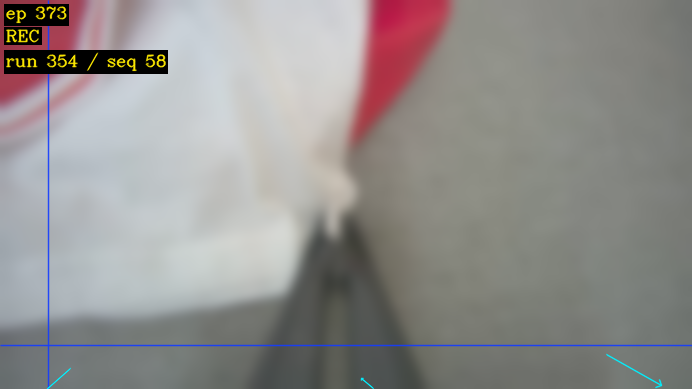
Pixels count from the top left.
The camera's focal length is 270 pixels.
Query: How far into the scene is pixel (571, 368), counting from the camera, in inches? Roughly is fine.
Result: About 3 inches.
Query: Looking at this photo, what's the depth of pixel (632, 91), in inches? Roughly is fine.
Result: About 4 inches.
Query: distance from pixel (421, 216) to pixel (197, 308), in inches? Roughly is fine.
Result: About 3 inches.
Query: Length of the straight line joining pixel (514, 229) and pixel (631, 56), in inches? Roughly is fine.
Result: About 5 inches.
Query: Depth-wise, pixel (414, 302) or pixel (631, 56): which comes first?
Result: Pixel (414, 302).
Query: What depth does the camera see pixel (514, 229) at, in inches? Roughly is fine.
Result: About 4 inches.
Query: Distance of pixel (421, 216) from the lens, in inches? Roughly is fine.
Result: About 4 inches.
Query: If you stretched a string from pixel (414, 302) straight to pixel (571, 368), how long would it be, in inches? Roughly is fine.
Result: About 2 inches.
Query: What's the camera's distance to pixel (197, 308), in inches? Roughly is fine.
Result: About 4 inches.
